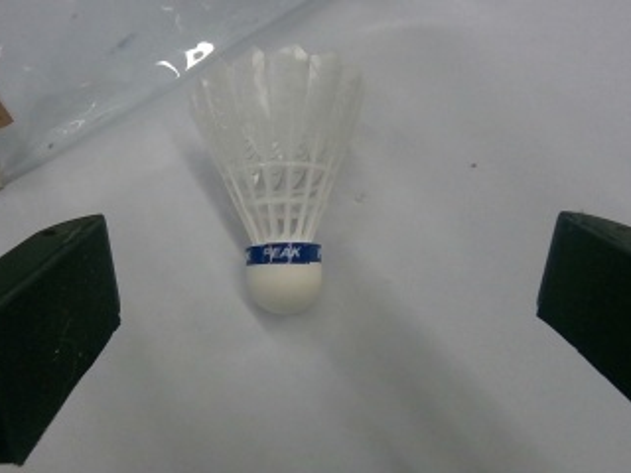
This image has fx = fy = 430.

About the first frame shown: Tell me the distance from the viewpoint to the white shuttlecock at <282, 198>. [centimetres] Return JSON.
{"answer_cm": 15.0}
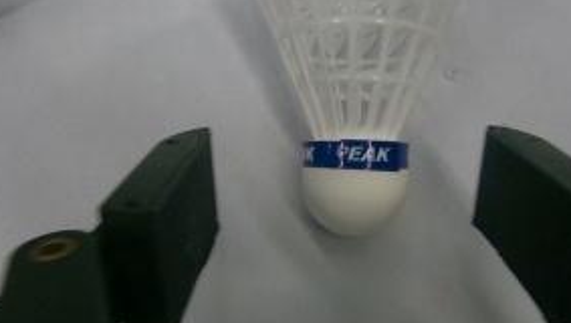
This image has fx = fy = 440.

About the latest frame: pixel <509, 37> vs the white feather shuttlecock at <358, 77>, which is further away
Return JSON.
{"answer": "pixel <509, 37>"}
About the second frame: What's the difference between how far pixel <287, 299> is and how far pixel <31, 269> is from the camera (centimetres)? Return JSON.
{"answer_cm": 5.1}
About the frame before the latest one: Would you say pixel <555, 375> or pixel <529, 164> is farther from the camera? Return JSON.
{"answer": "pixel <529, 164>"}
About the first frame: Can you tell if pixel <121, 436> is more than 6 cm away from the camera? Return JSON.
{"answer": true}
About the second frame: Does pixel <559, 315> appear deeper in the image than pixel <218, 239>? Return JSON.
{"answer": false}
